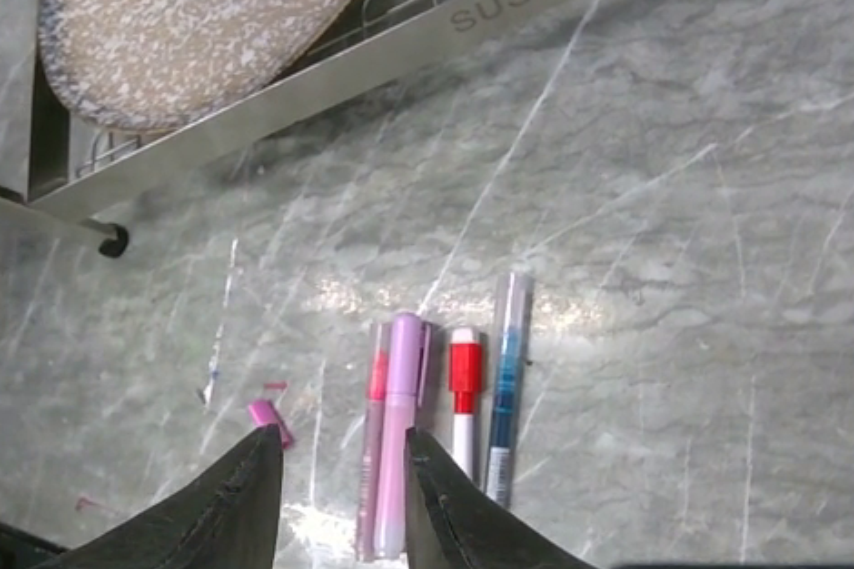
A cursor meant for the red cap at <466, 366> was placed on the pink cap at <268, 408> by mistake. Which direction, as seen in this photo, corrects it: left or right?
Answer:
right
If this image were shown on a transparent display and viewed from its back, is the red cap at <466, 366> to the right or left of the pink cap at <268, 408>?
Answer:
left
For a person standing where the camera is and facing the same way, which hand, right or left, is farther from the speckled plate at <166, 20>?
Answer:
right
